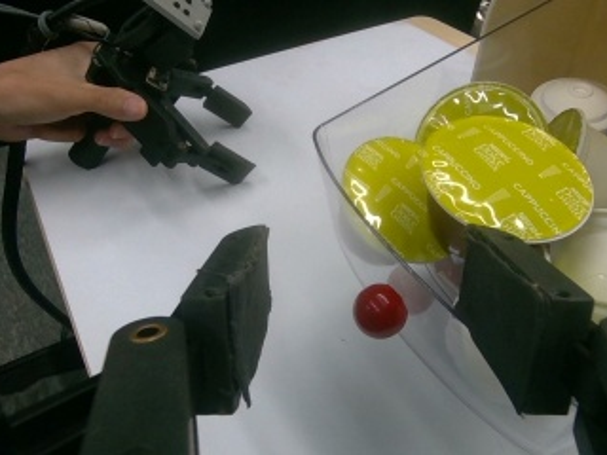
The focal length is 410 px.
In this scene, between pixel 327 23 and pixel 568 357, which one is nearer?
pixel 568 357

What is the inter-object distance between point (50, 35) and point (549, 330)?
0.353 m

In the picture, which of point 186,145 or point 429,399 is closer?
point 429,399

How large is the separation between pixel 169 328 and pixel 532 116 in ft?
0.481

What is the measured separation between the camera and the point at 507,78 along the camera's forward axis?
0.595ft

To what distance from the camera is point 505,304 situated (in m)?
0.079

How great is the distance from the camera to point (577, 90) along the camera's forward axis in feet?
0.556

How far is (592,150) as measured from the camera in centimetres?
13.6

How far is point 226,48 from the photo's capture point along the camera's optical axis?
56.0cm

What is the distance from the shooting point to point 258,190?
339 millimetres

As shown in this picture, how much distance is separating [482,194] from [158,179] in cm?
28.6

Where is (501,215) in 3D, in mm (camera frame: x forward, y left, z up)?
(109, -54, 3)

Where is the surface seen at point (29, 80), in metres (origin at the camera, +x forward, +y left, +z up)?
(0.284, 0.182, 0.098)

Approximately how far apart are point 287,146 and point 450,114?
229mm

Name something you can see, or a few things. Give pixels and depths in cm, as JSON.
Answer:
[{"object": "foil capsule marked cappuccino", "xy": [503, 175], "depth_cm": 12.5}, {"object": "red knob", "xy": [378, 309], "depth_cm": 12.5}]

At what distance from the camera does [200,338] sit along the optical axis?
0.073 metres

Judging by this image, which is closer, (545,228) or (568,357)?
(568,357)

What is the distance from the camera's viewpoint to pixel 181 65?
14.24 inches
